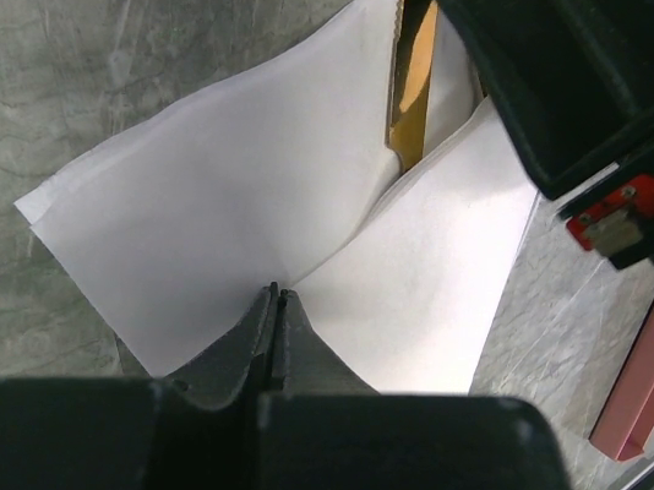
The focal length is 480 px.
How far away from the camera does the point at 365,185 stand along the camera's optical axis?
155 mm

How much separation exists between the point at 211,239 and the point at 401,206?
0.06 metres

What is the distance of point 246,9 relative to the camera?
0.388 ft

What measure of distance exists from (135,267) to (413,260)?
0.09 m

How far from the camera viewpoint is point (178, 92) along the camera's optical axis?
4.56 inches

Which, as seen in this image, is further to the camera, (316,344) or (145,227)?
(145,227)

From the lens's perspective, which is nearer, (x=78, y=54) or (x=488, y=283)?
(x=78, y=54)

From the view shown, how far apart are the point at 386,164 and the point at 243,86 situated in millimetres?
55

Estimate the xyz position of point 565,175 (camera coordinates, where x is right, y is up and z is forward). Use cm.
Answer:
(5.0, 1.5, 10.4)

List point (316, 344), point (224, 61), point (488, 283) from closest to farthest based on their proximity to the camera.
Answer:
1. point (316, 344)
2. point (224, 61)
3. point (488, 283)

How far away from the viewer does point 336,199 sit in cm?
15.0

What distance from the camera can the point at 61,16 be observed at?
9.7cm

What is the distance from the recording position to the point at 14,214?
0.342ft

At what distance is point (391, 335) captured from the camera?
7.02 inches

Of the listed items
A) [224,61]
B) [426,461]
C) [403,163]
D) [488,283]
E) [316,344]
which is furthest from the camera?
[488,283]

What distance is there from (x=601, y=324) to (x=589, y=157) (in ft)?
0.80

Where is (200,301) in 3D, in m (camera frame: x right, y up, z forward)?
(-0.037, -0.016, 0.137)

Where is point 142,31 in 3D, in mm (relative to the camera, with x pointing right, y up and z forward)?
(-42, 49, 107)

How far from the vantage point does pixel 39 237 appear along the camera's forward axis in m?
0.11

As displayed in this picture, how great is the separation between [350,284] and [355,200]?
2.9 centimetres

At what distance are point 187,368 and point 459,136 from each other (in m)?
0.12

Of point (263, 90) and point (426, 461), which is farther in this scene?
point (263, 90)

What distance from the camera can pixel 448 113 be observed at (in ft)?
0.54
